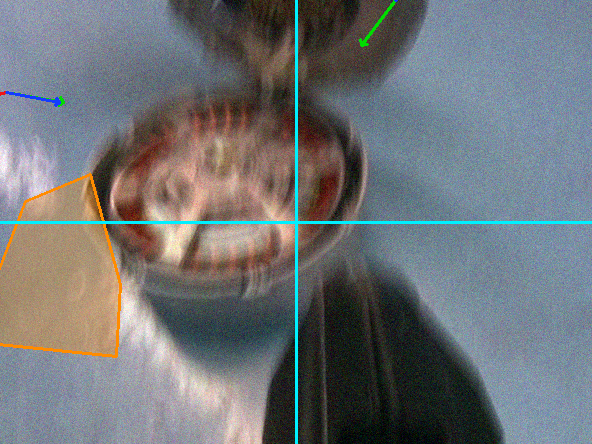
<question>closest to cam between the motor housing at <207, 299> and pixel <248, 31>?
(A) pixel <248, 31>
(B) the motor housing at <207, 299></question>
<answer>B</answer>
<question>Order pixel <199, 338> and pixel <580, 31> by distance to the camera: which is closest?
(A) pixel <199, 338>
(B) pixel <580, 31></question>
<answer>A</answer>
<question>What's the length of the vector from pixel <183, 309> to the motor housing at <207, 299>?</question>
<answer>1.1 cm</answer>
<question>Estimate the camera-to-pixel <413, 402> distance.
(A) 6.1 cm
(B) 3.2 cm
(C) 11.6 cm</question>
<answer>A</answer>
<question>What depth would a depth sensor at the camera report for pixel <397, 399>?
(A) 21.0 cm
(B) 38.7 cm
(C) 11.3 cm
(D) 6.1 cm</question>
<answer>D</answer>
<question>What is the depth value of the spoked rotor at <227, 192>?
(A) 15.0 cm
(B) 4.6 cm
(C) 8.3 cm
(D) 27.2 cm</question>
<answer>A</answer>
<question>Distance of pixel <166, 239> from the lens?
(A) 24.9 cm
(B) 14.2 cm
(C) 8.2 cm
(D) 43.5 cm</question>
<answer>B</answer>
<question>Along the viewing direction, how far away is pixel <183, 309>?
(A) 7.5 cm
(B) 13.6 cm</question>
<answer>B</answer>
